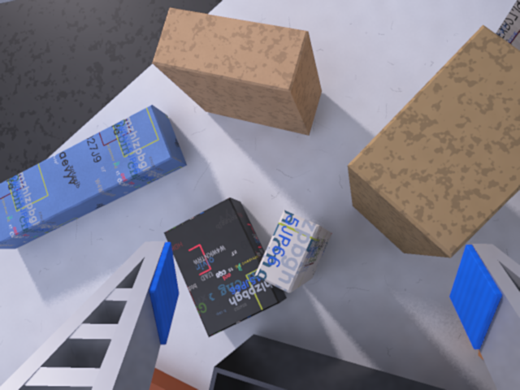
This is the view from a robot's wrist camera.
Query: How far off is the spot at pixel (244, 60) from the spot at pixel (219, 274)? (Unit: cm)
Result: 10
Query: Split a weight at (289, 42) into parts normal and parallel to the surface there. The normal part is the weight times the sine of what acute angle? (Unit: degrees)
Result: 90
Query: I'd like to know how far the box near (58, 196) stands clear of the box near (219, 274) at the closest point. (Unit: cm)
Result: 3
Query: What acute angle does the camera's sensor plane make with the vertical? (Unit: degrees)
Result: 75
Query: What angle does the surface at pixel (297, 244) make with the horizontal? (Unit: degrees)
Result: 0
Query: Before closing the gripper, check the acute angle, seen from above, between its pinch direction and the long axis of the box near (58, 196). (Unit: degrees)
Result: 24
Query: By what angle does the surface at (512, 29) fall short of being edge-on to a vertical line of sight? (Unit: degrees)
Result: 0
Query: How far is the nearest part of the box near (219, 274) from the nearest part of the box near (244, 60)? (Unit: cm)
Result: 4
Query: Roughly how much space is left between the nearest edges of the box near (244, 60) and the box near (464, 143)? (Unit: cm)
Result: 4
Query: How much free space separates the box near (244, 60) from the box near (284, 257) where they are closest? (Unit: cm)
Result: 5
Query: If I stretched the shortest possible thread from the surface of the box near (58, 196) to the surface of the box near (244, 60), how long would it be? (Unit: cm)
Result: 2
